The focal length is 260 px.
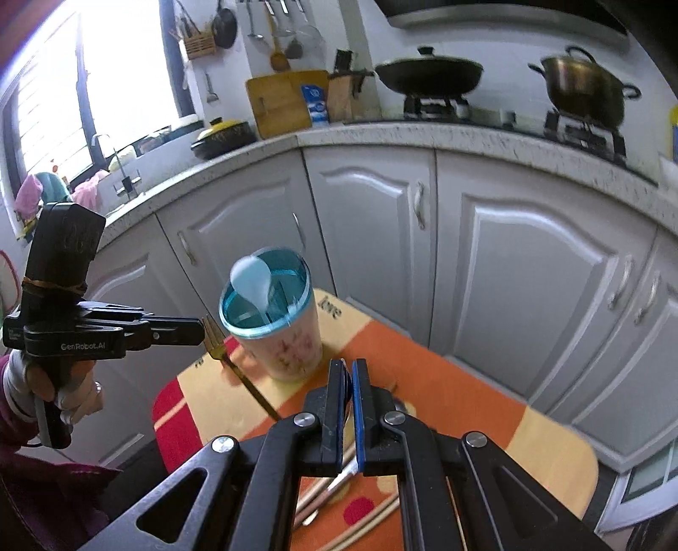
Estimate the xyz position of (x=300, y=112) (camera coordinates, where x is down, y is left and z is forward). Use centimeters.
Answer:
(-76.6, 16.7, 85.1)

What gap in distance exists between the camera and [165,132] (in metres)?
0.785

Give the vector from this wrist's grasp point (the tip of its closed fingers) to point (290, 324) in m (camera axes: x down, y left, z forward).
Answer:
(-0.012, 0.055, 0.142)

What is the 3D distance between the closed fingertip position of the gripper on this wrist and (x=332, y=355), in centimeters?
24.2

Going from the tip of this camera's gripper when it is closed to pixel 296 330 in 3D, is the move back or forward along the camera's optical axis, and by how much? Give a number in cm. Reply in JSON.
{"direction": "forward", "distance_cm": 15.4}

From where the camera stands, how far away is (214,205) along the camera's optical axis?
60.6cm

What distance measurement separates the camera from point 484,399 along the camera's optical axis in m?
0.268

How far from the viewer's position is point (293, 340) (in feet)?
0.943

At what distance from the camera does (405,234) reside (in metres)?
0.609

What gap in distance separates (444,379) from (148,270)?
70.6cm

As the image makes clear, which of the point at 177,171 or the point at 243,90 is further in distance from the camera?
the point at 177,171

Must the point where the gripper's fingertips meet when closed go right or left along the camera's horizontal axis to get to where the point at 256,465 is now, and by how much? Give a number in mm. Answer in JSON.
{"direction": "left", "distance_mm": 24}

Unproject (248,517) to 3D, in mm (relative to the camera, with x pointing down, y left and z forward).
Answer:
(48, 21, 41)

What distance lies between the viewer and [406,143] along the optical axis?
42.9 centimetres

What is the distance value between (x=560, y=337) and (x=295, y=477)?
0.581 meters

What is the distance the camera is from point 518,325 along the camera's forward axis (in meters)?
0.483

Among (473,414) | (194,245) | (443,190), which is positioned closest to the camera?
(473,414)

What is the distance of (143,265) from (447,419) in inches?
28.68

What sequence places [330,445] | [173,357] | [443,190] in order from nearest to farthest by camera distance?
[330,445] < [443,190] < [173,357]

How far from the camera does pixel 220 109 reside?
858mm

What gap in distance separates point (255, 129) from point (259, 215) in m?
0.450

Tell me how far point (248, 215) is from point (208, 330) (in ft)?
1.953

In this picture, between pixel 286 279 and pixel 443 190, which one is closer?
pixel 286 279

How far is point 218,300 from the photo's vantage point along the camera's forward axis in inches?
29.04

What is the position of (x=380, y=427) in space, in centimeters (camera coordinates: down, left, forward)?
(4.1, -1.3, 7.8)

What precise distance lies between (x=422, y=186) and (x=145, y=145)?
1.147 metres
